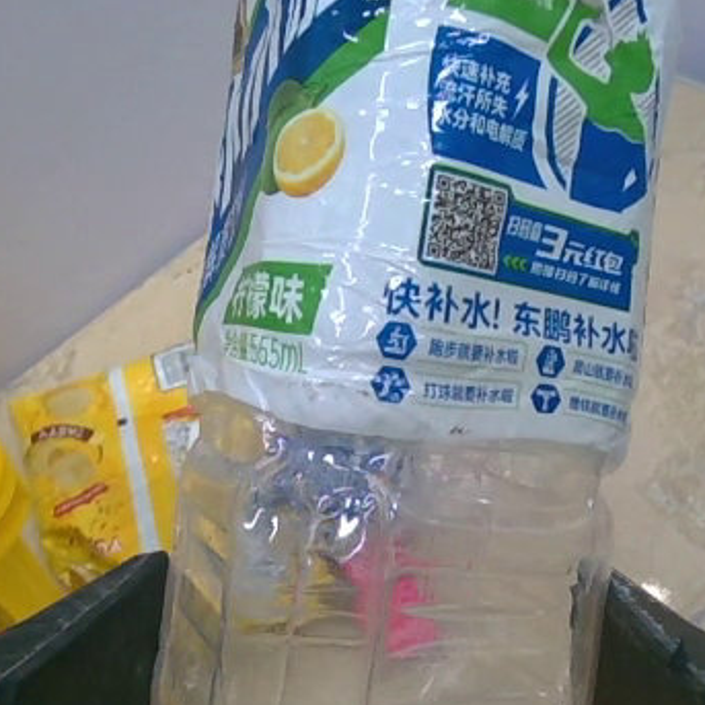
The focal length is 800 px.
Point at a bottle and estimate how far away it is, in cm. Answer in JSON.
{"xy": [422, 305], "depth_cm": 9.4}
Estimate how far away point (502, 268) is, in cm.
9.7
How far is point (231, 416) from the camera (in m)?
0.108
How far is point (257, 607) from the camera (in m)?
0.105
